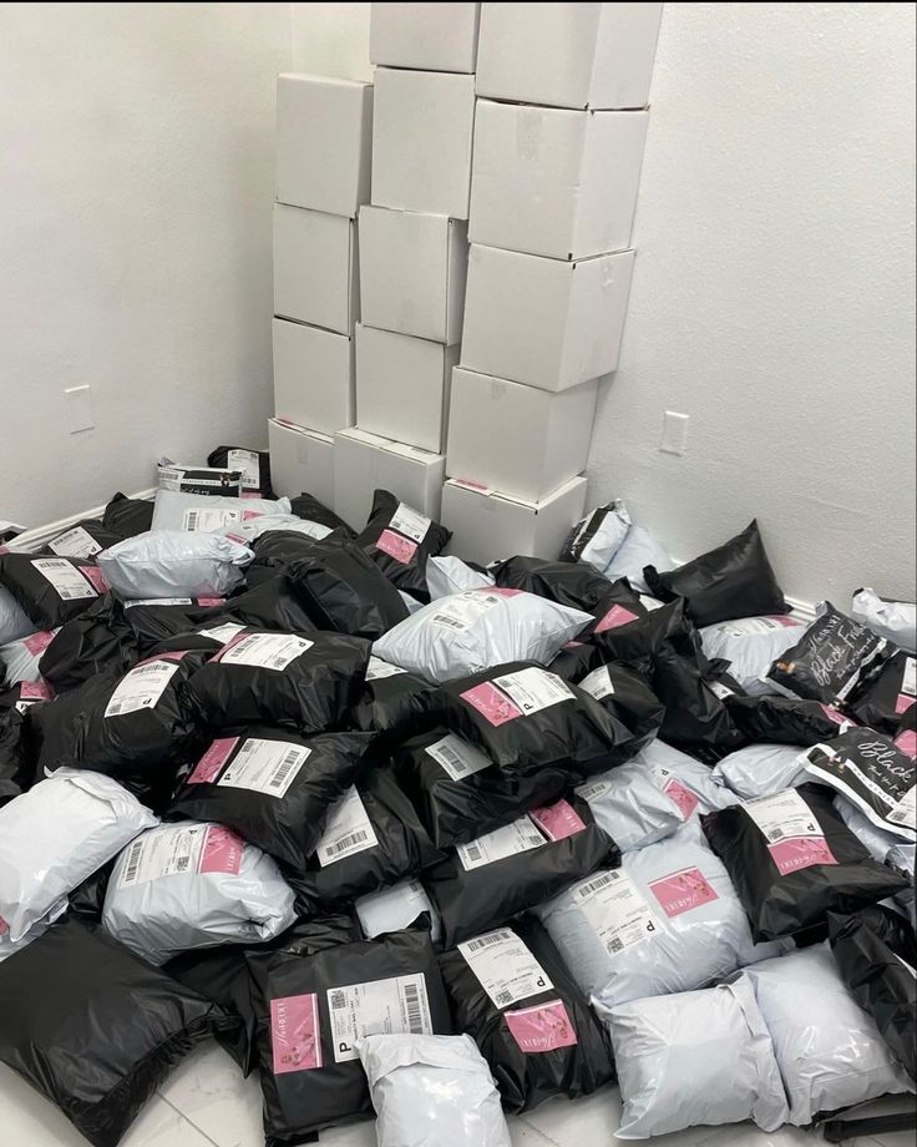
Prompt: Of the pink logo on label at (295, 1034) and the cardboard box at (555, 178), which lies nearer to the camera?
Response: the pink logo on label

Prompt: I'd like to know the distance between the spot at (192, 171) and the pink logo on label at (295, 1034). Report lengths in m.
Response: approximately 1.825 m

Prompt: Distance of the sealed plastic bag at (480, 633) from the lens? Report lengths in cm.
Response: approximately 212.7 cm

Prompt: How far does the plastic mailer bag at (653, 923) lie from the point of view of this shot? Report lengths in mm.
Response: approximately 1831 mm

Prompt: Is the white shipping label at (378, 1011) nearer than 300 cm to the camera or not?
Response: yep

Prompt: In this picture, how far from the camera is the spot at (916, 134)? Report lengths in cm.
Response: approximately 210.0 cm

